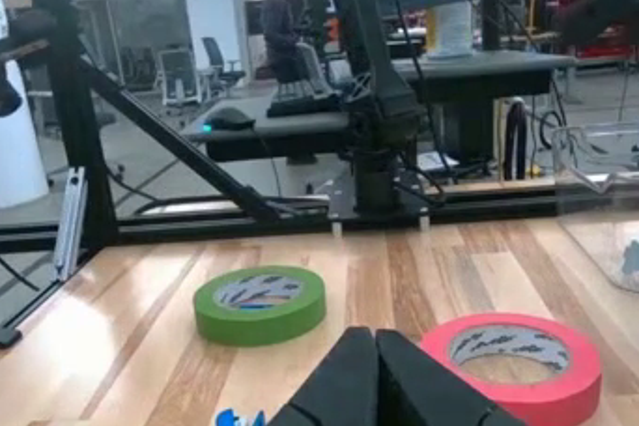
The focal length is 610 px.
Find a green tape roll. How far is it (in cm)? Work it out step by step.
Location: (260, 305)
Edge pixels: (197, 312), (323, 300)
Size in pixels = √((323 − 197)² + (312 − 300)²) = 127 px
Actual size ≈ 11.0 cm
Distance = focal length × actual size ÷ size in pixels = 610 × 11.0 ÷ 127 = 52.8 cm
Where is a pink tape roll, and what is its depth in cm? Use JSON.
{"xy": [553, 404], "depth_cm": 36.0}
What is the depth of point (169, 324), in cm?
55.9
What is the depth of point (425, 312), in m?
0.533
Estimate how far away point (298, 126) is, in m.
1.151
